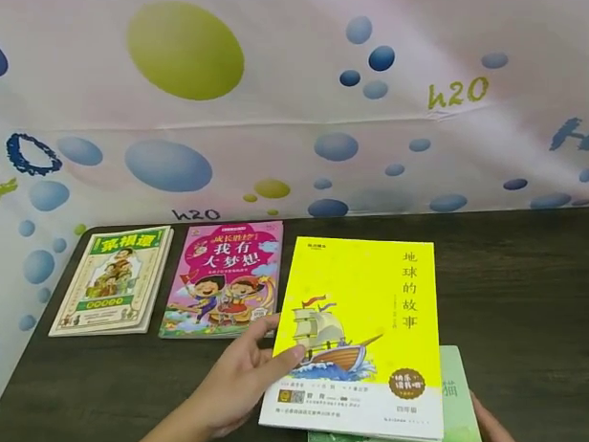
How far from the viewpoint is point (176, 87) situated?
0.524 meters

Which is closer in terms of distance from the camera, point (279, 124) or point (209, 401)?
point (209, 401)

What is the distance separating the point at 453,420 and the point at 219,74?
18.37 inches

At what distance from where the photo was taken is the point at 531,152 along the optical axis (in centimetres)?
61.8

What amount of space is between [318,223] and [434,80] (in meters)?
0.320

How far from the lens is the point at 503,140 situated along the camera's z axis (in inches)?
23.39

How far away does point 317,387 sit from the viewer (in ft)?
1.422

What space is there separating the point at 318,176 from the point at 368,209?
0.133m

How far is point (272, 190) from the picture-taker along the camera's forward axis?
2.315ft

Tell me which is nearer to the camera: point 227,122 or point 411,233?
point 227,122

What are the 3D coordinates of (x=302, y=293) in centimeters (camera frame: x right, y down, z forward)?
(1.0, 9.0, 50.6)

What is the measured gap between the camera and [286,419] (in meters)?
0.420

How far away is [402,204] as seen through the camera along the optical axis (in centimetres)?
73.6

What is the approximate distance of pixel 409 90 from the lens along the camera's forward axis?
1.686 ft

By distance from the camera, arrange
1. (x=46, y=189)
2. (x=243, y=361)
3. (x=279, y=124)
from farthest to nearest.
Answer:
(x=46, y=189) > (x=279, y=124) > (x=243, y=361)

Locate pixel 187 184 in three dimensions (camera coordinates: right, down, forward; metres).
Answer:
(-0.166, -0.063, 0.705)

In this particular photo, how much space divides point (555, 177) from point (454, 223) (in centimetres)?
16.6

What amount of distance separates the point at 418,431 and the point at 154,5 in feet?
1.672

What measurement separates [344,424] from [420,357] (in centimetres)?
10.1

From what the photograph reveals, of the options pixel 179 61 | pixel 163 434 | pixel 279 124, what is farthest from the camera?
pixel 279 124

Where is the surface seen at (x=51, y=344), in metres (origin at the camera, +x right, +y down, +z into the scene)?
(-0.340, 0.192, 0.639)

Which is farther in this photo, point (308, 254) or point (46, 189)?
point (46, 189)

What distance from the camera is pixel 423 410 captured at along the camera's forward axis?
39.7 cm
